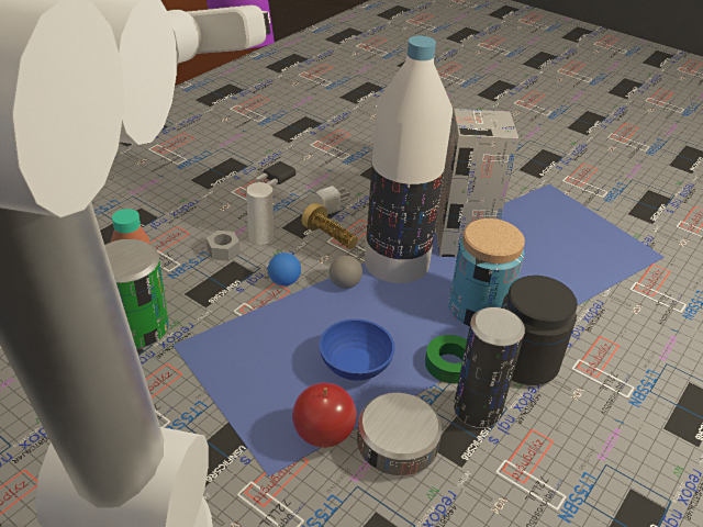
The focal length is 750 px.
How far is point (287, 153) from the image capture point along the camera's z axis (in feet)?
3.993

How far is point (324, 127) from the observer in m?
1.286

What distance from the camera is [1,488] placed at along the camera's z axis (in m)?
0.721

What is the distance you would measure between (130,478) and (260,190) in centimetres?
51.6

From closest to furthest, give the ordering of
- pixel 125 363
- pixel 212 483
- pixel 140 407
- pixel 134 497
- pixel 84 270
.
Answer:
pixel 84 270, pixel 125 363, pixel 140 407, pixel 134 497, pixel 212 483

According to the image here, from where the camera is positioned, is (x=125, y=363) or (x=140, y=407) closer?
(x=125, y=363)

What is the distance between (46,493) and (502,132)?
0.637m

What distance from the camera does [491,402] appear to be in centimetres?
77.4

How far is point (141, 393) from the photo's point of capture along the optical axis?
0.508 m

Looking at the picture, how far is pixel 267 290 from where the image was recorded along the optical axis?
0.958 m

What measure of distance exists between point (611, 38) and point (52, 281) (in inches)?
60.80

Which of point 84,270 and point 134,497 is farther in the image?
point 134,497

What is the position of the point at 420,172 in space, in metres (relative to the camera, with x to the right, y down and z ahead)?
(0.080, -0.105, 0.873)

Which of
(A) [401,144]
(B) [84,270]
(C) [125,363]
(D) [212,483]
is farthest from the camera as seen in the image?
(A) [401,144]

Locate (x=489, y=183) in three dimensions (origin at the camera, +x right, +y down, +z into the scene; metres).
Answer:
(0.175, -0.101, 0.951)

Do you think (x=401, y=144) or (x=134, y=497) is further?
(x=401, y=144)

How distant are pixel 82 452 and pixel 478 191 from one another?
0.610m

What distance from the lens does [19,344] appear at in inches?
16.32

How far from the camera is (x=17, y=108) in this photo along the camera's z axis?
28.8 centimetres

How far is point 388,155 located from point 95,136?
1.786ft

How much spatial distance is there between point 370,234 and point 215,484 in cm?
37.4

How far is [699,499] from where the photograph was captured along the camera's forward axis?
2.461ft

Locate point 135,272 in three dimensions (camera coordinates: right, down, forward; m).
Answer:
(-0.231, 0.010, 0.805)
